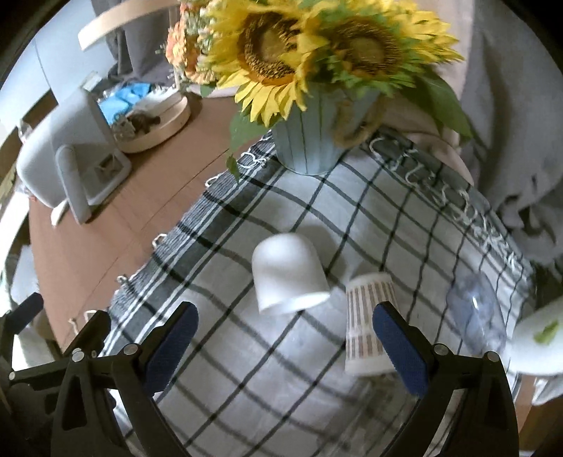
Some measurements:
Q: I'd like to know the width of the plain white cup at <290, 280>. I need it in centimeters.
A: 6.1 centimeters
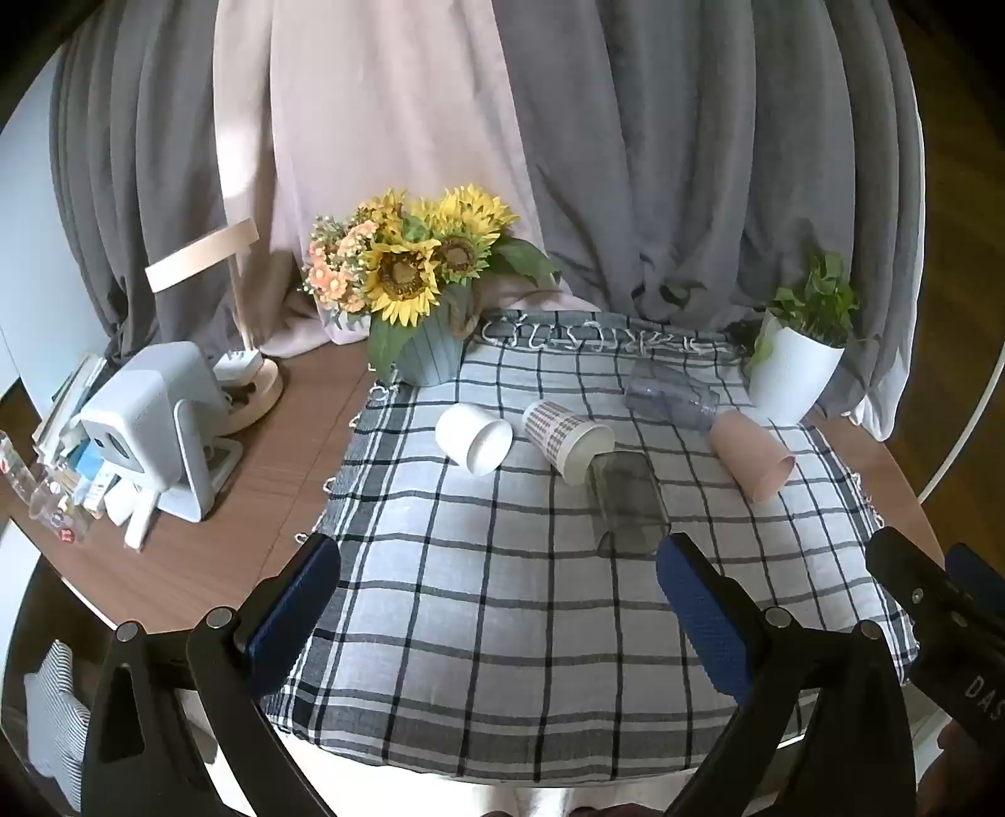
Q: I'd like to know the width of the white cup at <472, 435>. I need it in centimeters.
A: 8.6 centimeters
